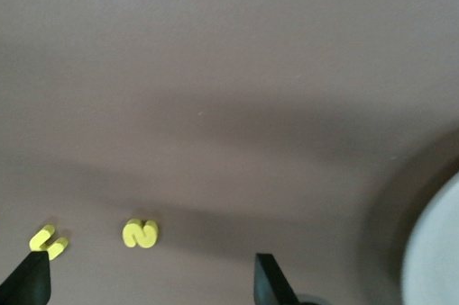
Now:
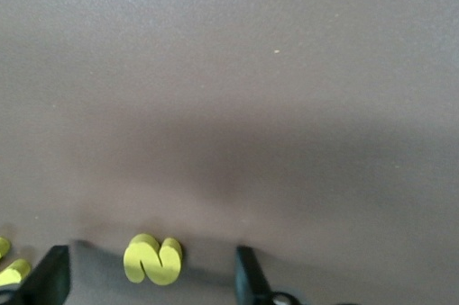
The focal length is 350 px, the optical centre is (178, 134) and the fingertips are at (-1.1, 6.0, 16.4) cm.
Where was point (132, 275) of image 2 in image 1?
[128, 243]
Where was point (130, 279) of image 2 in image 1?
[128, 245]
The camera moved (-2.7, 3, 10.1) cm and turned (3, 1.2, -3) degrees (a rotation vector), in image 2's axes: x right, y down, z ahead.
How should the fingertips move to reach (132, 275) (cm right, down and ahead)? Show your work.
In image 1: (128, 243)
Lens distortion: small
Without the rotation = (128, 243) rotated by (-3, -1.2, 3) degrees = (113, 261)
Shift in x = 113 - 132 = -19 px
Pixels from centre = 113 - 178 = -65 px
Depth = (focal length * move right - pixels from centre * move ahead) / shift = (350 * (-2.7) - (-65) * 10.1) / (-19) = (-945 - (-656.5)) / (-19) = -288.5 / (-19) = 15.2 cm
Right of the camera = (x - centre x) * depth / focal length = (132 - 178) * 15.2 / 350 = -2.0 cm
Down from the camera = (y - centre y) * depth / focal length = (275 - 134) * 15.2 / 350 = 6.1 cm
From the fingertips = (right, down, depth) - fingertips = (-2.0, 6.1, 15.2) - (-1.1, 6.0, 16.4) = (-0.9, 0.1, -1.2) cm
Would the fingertips close on that exact spot? yes
